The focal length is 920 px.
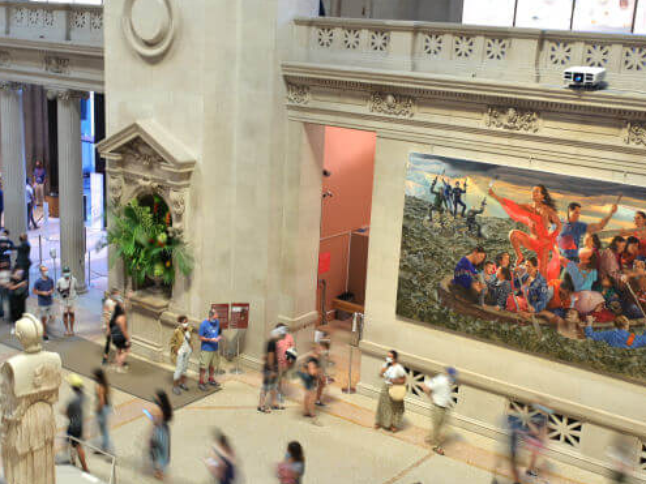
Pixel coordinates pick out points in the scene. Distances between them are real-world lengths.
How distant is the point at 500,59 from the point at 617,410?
490 cm

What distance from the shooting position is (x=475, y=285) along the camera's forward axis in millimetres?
13085

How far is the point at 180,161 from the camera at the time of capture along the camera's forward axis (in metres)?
14.5

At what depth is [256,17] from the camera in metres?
14.3

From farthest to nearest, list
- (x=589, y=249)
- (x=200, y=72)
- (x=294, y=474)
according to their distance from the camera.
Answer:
(x=200, y=72) > (x=589, y=249) > (x=294, y=474)

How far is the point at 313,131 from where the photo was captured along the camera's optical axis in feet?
49.3

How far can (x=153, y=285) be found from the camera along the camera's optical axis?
1604 centimetres

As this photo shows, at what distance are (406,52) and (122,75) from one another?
4.96 meters

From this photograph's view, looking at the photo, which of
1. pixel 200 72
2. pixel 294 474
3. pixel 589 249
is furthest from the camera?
pixel 200 72

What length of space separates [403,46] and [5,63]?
9.60 meters

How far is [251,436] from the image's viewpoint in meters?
13.0

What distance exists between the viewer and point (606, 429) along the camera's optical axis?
483 inches

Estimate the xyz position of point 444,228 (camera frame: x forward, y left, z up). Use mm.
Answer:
(13282, -1731, 180)

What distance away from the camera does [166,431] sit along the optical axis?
11278 mm

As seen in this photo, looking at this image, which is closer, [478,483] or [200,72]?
[478,483]

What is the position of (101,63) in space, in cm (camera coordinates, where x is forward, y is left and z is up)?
(1703, 413, 331)

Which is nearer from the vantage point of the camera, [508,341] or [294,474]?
[294,474]

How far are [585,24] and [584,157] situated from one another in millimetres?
7616

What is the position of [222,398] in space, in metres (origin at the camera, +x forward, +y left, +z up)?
(14.28, 1.59, -2.47)

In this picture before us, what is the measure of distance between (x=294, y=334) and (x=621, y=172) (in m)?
6.45

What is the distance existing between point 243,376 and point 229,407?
4.09 ft

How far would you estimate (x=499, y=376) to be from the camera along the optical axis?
42.9 ft

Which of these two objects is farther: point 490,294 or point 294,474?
point 490,294
